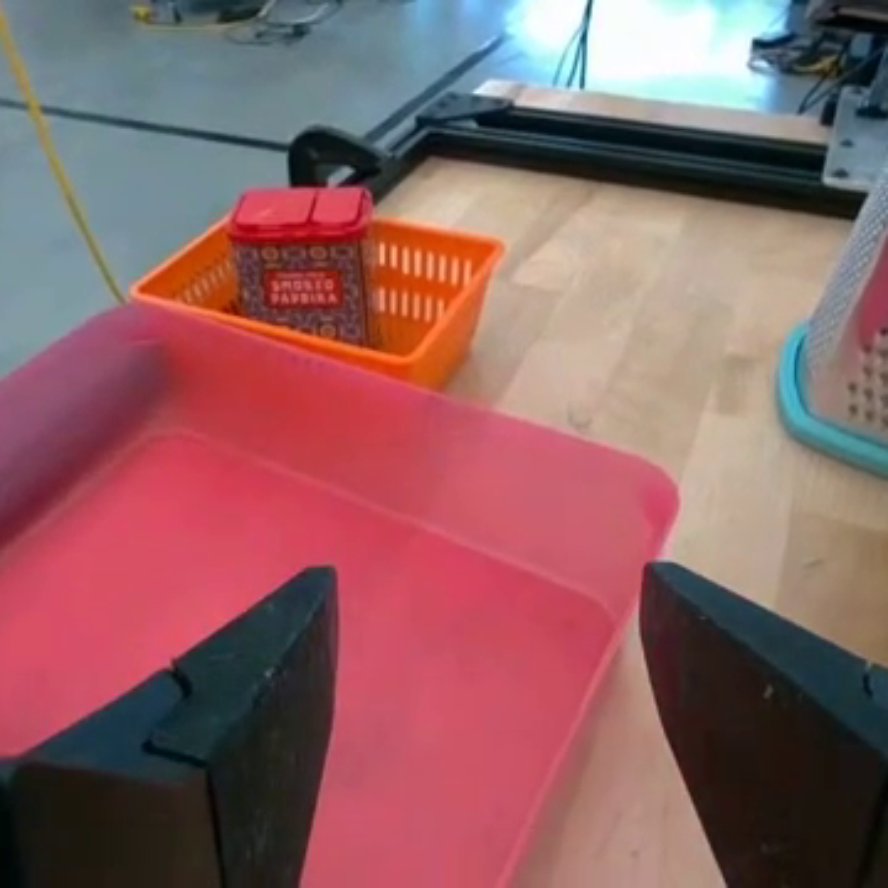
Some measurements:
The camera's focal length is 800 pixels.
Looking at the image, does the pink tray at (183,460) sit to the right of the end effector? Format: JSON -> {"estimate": false}
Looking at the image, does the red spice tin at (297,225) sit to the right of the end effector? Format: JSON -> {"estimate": false}
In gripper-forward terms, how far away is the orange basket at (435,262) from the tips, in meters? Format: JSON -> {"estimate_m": 0.324}
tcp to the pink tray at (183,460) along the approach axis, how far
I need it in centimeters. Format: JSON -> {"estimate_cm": 25.0}
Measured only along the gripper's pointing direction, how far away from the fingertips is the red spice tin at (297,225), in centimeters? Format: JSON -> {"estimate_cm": 28.0}
